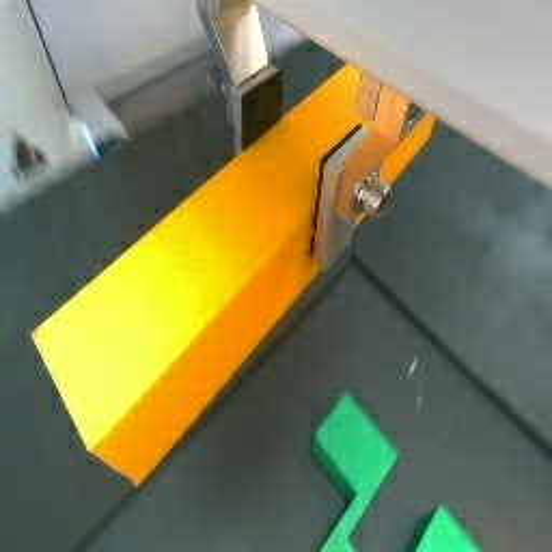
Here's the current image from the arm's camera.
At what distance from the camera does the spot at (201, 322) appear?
About 110 millimetres.

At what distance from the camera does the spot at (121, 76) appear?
About 702 millimetres.

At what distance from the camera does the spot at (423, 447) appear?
About 328 millimetres.

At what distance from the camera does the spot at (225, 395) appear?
About 349 millimetres.

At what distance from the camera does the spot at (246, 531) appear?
About 293 millimetres.

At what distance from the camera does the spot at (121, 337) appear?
About 108 millimetres.

